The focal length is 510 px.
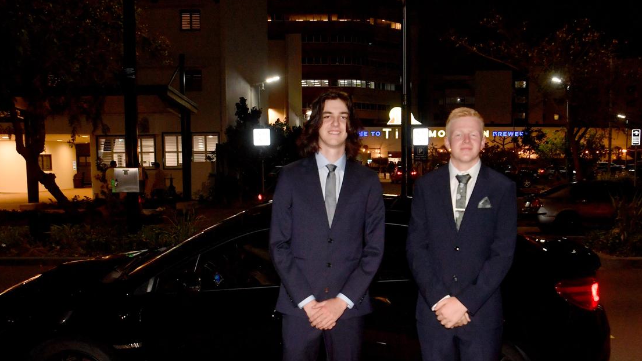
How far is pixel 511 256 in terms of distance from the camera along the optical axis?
2774 millimetres

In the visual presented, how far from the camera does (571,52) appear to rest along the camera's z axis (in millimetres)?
21093

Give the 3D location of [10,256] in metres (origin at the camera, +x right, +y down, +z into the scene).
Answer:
(-5.99, 1.47, 9.76)

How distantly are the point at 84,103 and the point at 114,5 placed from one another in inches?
118

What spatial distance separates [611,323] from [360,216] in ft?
15.9

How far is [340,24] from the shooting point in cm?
7234

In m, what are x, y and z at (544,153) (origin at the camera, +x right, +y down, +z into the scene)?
(12.65, -1.53, 29.58)

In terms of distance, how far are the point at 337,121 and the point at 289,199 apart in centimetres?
53

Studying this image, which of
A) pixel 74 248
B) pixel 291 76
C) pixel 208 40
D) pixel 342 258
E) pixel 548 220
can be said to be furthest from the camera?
pixel 291 76

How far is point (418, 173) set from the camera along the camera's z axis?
20126 millimetres

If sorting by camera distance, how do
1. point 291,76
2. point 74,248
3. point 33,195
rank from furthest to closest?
1. point 291,76
2. point 33,195
3. point 74,248

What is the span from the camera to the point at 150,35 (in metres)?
19.9

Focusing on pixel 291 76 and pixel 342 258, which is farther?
pixel 291 76

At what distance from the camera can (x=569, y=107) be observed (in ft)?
70.4

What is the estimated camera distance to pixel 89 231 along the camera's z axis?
1049 centimetres

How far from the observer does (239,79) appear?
27308 millimetres

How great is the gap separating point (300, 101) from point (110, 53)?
36706mm

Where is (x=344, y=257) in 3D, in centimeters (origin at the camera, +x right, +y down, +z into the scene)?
(13, 42, 281)

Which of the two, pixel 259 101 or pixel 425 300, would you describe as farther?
pixel 259 101

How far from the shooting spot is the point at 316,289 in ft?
9.11

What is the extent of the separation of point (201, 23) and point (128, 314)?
2157 cm

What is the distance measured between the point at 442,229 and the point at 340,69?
71626 millimetres

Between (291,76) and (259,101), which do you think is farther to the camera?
(291,76)
